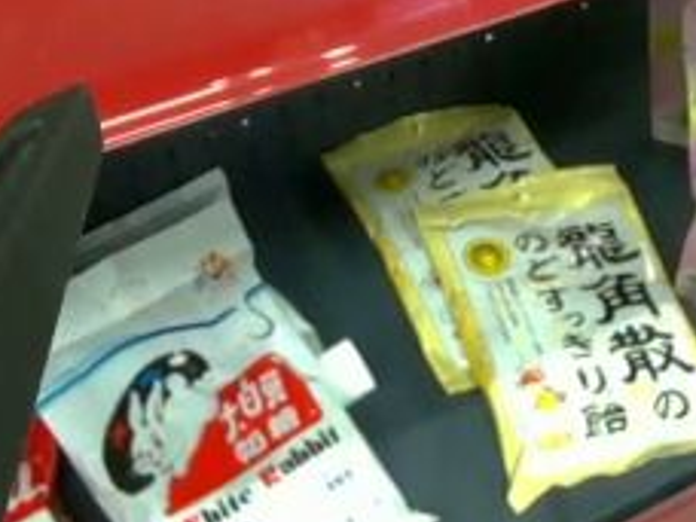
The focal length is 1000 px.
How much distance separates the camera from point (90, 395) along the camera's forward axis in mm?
516

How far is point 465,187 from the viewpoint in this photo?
2.019ft

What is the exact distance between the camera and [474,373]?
0.55m

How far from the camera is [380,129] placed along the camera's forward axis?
65.2 centimetres

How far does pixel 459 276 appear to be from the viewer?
568 millimetres

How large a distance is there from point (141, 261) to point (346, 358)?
121mm

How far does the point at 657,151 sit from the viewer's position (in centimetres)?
63.7

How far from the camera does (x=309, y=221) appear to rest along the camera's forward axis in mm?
628

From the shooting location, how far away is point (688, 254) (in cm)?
56.4

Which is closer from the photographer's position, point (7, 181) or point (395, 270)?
point (7, 181)

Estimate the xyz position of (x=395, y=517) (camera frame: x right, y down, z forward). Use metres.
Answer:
(0.024, 0.125, 0.506)

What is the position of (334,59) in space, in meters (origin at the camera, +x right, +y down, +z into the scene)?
(-0.002, -0.034, 0.165)

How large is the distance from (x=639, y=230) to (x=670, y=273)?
0.03 meters

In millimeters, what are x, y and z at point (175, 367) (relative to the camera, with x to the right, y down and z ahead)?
(-87, 53, 521)

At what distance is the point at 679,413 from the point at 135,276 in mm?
296

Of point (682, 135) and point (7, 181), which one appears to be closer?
point (7, 181)

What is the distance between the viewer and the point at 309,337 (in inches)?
22.10

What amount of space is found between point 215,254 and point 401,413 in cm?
13.3

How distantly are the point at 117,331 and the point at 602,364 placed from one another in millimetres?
255

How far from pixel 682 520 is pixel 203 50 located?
17.88 inches
